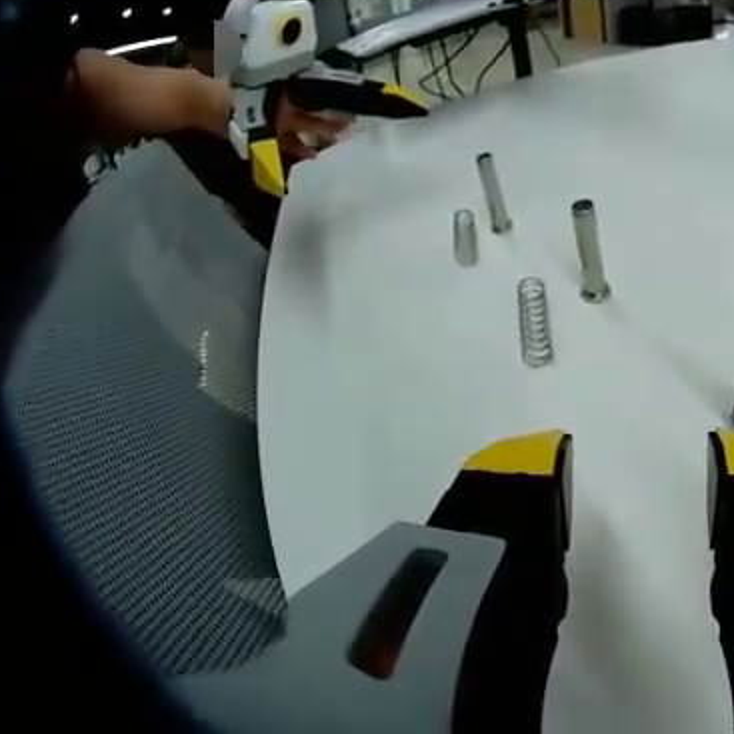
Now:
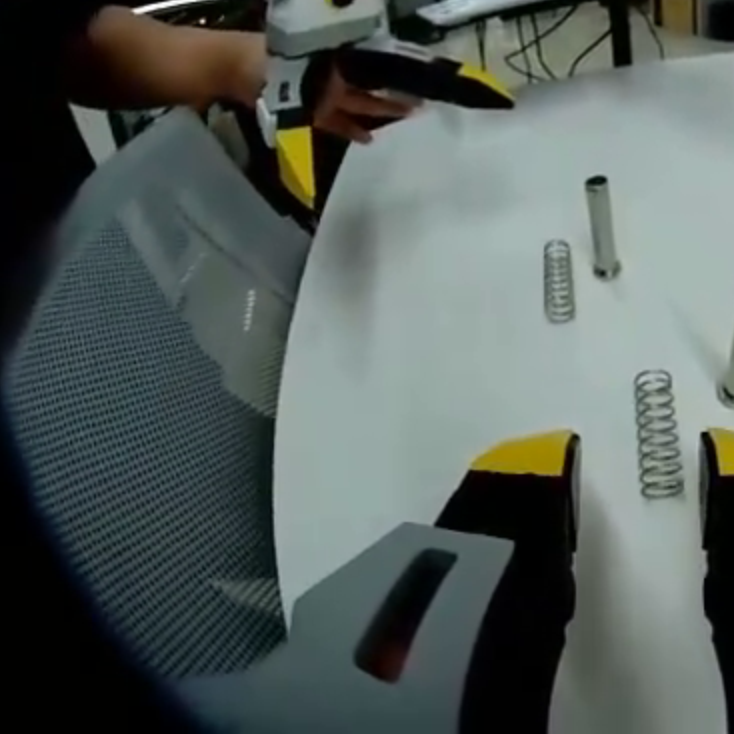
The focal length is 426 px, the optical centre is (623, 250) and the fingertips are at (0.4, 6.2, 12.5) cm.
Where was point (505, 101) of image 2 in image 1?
[424, 111]
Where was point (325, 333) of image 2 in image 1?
[295, 337]
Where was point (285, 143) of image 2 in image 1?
[258, 152]
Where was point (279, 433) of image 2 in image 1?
[261, 437]
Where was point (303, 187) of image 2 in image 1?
[278, 185]
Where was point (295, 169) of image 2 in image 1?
[270, 171]
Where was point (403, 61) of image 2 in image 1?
[338, 85]
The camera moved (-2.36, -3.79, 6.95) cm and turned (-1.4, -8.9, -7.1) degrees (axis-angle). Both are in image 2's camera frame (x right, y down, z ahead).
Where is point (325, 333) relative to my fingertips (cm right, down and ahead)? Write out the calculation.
In image 1: (295, 337)
Lens distortion: too large to triangulate
Depth by eye ≈ 20.8 cm
Right of the camera ≈ -18.1 cm
Down from the camera ≈ 5.0 cm
From the fingertips = (right, down, depth) − fingertips = (-18.1, 5.0, 20.8) − (0.4, 6.2, 12.5) = (-18.5, -1.2, 8.3) cm
Is that point where the fingertips would close? no
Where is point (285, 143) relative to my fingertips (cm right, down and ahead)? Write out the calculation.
In image 1: (258, 152)
Lens distortion: too large to triangulate
Depth by eye ≈ 16.0 cm
Right of the camera ≈ -17.2 cm
Down from the camera ≈ -5.4 cm
From the fingertips = (right, down, depth) − fingertips = (-17.2, -5.4, 16.0) − (0.4, 6.2, 12.5) = (-17.6, -11.6, 3.5) cm
Is that point where the fingertips would close? no
